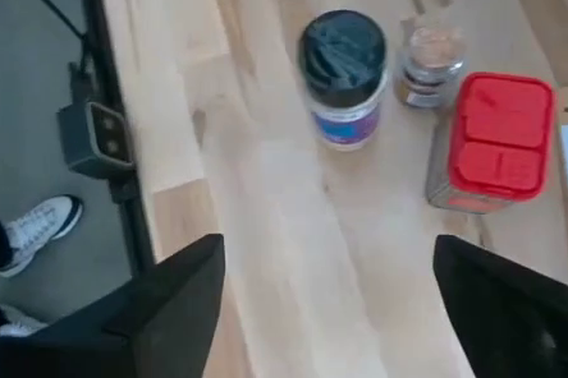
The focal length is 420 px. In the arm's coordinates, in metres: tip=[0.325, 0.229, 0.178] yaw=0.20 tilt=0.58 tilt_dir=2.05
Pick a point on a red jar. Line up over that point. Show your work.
Red jar: at (494, 132)
Spot straight below the gripper: (355, 258)
Error right in the picture ≈ 0.075 m
Error up in the picture ≈ 0.063 m
Picture right, in the arm's axes = (cos(yaw), sin(yaw)) = (cos(0.20), sin(0.20)) = (0.980, 0.199)
Picture up, in the arm's axes = (-sin(yaw), cos(yaw)) = (-0.199, 0.980)
Move = error right × picture right + error up × picture up = 0.075 × (0.980, 0.199) + 0.063 × (-0.199, 0.980) = (0.061, 0.077) m
Target = tip + move = (0.325, 0.229) + (0.061, 0.077) = (0.386, 0.306) m
Length of the move = √(0.061² + 0.077²) = 0.098 m
Lined up to begin with (within 0.02 m)? 0.098 ≥ 0.02, so no
